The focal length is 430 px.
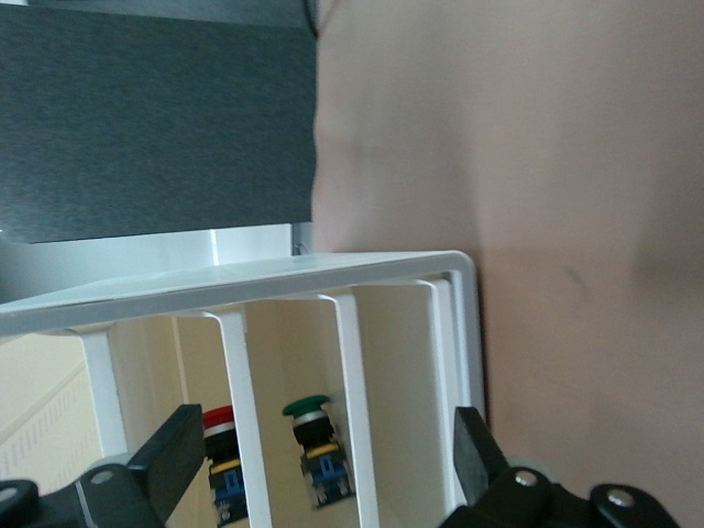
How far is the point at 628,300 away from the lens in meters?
0.180

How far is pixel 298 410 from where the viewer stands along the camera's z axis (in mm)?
330

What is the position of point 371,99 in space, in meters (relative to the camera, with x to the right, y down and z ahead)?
(0.016, -0.168, 0.423)

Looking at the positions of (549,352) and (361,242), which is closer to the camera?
(549,352)

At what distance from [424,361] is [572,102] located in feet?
0.625

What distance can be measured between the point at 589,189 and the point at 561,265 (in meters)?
0.040

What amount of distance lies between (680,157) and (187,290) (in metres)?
0.223

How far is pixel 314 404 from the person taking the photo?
33.3 cm

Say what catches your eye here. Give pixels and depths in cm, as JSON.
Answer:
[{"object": "red button", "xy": [221, 463], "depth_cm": 30.0}, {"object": "green-capped button", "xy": [310, 446], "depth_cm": 31.8}]

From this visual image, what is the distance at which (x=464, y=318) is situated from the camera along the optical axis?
27.7 centimetres

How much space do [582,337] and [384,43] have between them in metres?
0.306

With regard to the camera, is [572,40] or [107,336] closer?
[572,40]

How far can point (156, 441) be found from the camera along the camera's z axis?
0.125 meters

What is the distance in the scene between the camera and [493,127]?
252 mm

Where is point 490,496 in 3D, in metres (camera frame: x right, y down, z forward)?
(0.032, 0.054, 0.099)

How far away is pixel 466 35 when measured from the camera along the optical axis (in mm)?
267

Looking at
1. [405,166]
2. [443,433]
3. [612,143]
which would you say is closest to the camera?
[612,143]

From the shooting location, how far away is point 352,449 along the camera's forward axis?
270 millimetres
